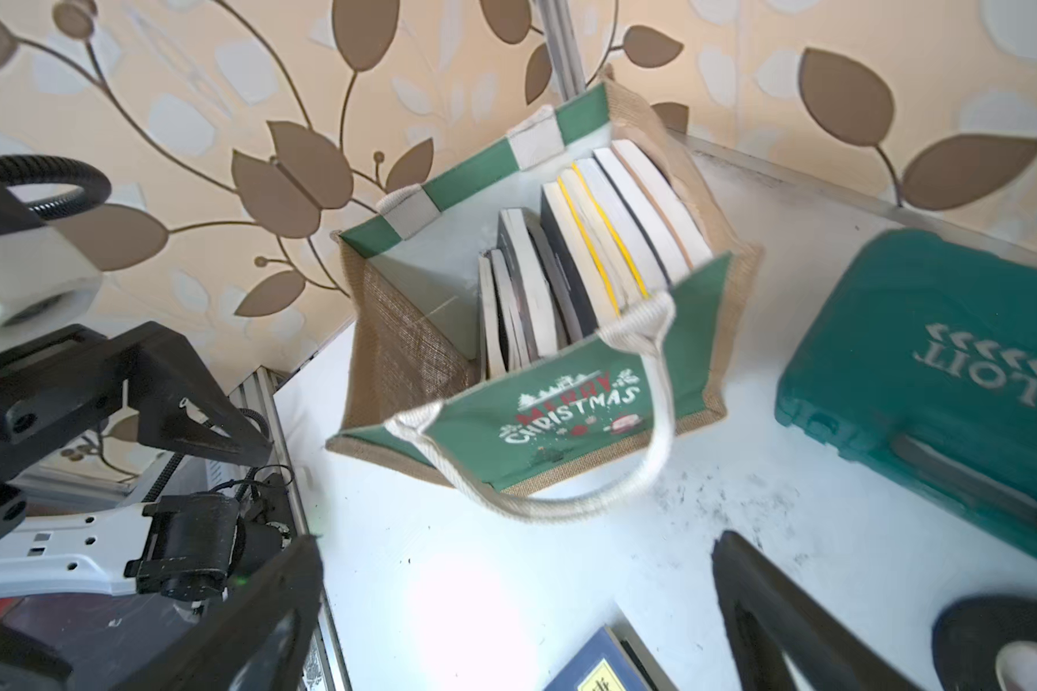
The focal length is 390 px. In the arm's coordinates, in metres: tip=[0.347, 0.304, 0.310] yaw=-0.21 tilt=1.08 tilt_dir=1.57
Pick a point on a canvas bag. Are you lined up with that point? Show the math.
Canvas bag: pixel (575, 412)
Spot straight below the gripper: (636, 597)
Error right in the picture ≈ -0.011 m
Error up in the picture ≈ 0.101 m
Picture right, in the arm's axes = (cos(yaw), sin(yaw)) = (cos(-0.21), sin(-0.21)) = (0.978, -0.208)
Picture up, in the arm's axes = (-sin(yaw), cos(yaw)) = (0.208, 0.978)
Move = error right · picture right + error up · picture up = -0.011 · (0.978, -0.208) + 0.101 · (0.208, 0.978) = (0.010, 0.101) m
Target = tip + move = (0.347, 0.304) + (0.010, 0.101) = (0.357, 0.405) m
Length of the move = √(0.010² + 0.101²) = 0.101 m
Lined up (within 0.02 m)? 0.101 ≥ 0.02, so no
